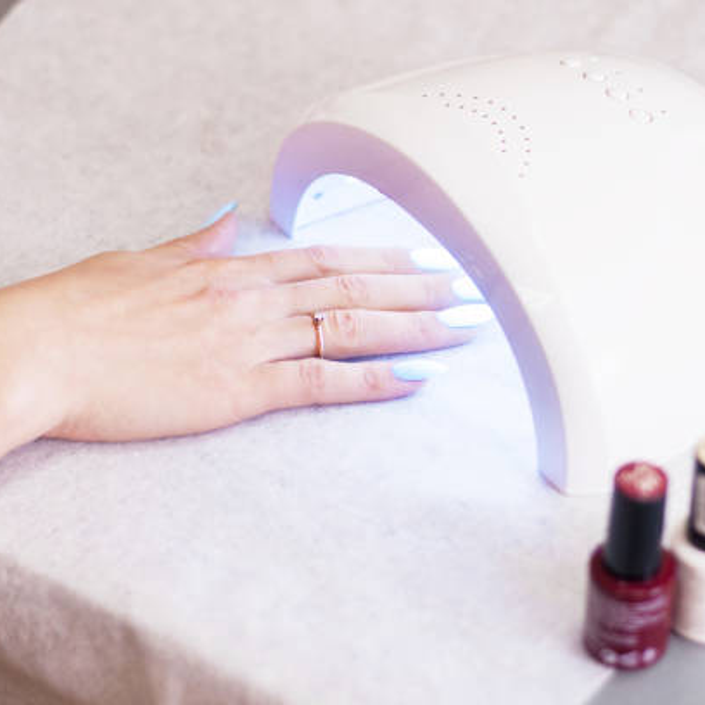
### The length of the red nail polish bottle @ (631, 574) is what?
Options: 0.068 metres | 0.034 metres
0.068 metres

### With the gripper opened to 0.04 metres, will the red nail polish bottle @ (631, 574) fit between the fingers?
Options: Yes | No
Yes

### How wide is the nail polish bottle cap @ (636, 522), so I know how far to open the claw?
0.016 metres

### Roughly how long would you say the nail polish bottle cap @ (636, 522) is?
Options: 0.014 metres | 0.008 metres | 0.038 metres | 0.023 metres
0.038 metres

